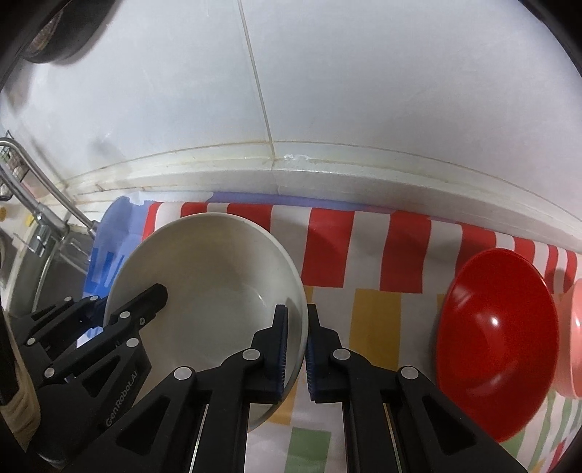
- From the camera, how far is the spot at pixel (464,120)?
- 4.2 inches
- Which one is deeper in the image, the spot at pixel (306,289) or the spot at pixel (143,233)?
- the spot at pixel (143,233)
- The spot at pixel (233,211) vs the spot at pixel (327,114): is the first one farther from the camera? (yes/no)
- yes
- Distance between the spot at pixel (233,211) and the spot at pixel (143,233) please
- 4.7 inches
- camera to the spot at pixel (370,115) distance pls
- 5.2 inches
